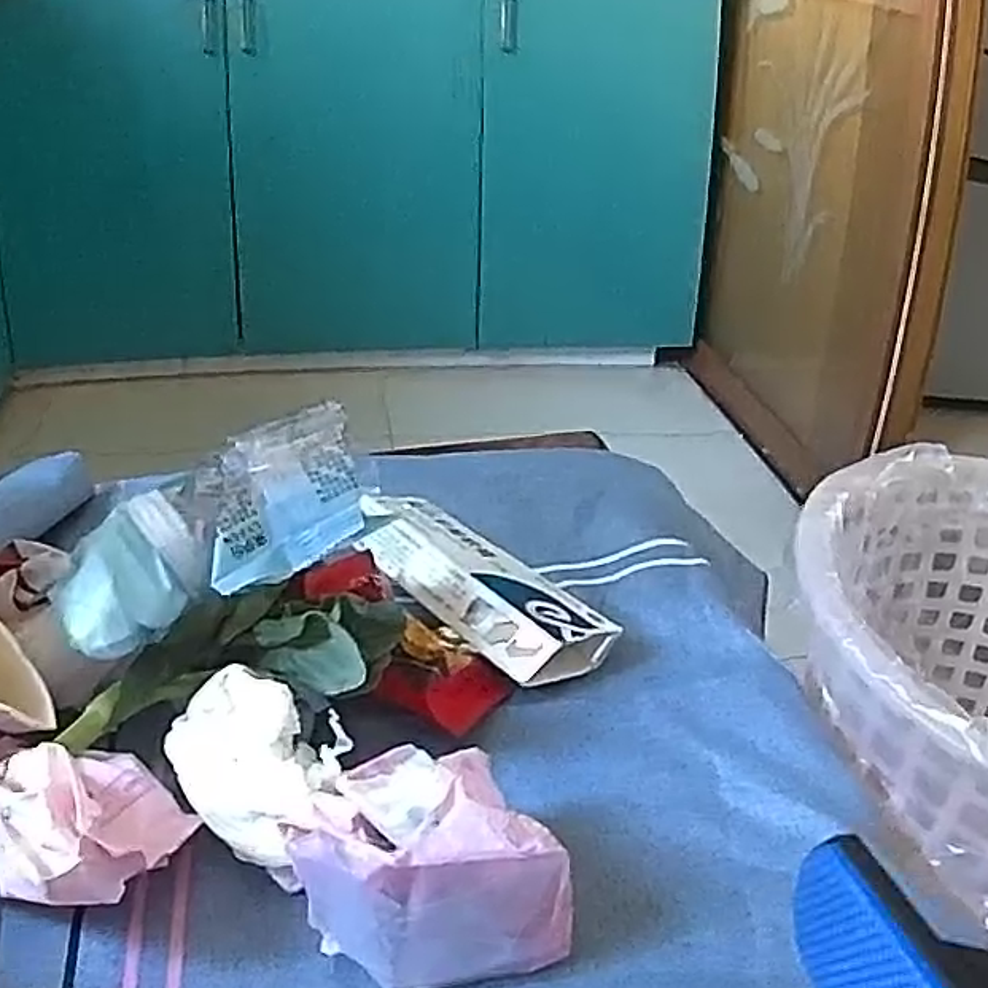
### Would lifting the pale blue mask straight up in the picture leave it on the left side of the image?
Yes

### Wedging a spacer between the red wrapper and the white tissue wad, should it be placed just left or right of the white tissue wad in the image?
Right

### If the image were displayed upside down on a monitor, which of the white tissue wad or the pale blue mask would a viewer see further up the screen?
The white tissue wad

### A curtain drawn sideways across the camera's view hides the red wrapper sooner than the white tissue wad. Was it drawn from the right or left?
Right

